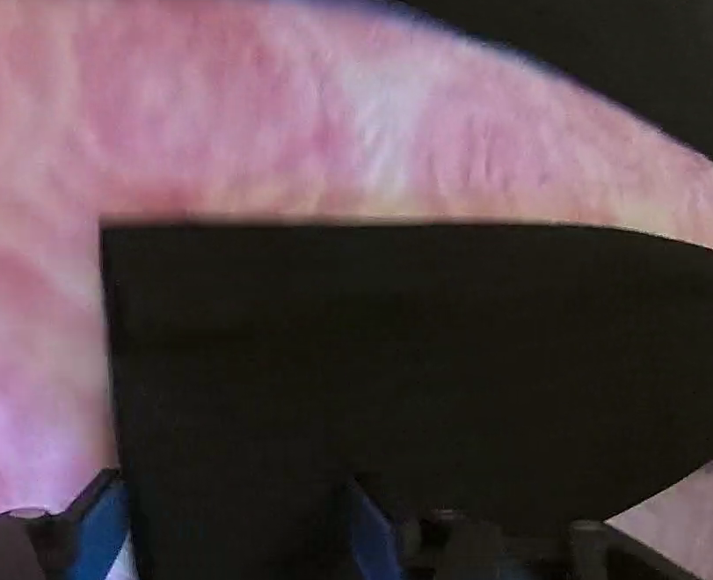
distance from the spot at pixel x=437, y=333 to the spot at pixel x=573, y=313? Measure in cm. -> ~6.8 centimetres
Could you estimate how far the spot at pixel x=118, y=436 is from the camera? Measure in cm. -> ~14.8 centimetres
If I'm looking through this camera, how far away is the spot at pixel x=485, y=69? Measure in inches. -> ~10.2 inches
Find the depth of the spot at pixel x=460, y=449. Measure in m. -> ~0.191 metres
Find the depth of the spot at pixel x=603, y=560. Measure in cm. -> ~8.6 centimetres
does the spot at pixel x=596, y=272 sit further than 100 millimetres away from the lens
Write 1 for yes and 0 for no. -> 1
